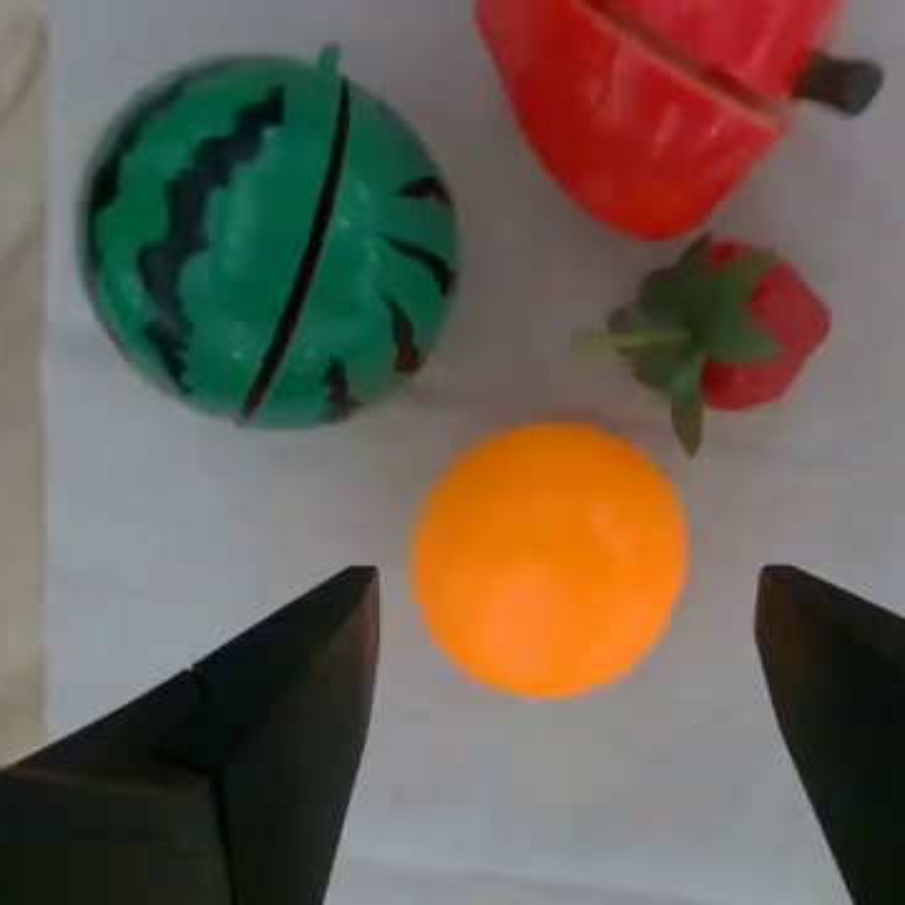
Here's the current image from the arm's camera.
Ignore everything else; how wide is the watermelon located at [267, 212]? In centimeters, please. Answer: 5.6 cm
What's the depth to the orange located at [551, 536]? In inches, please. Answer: 5.7 in
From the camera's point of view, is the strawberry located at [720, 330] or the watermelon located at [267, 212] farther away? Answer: The strawberry
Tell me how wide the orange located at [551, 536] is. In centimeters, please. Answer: 5.2 cm
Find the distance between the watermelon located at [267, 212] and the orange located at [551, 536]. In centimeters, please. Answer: 7.0 cm
